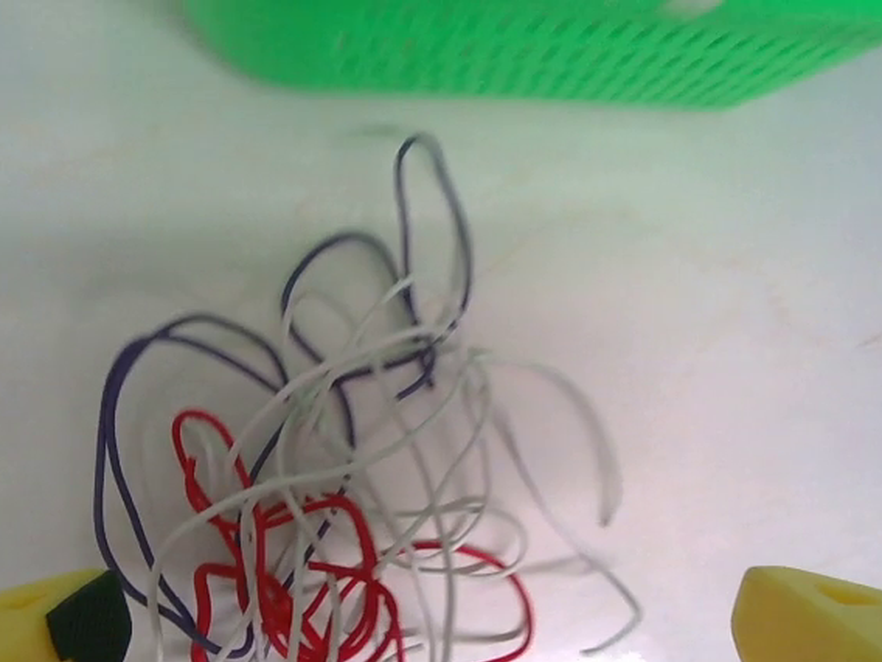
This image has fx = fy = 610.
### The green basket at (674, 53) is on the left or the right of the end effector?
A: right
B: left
A

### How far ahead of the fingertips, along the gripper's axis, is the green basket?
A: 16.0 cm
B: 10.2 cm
B

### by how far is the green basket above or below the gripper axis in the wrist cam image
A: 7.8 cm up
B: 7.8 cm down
A

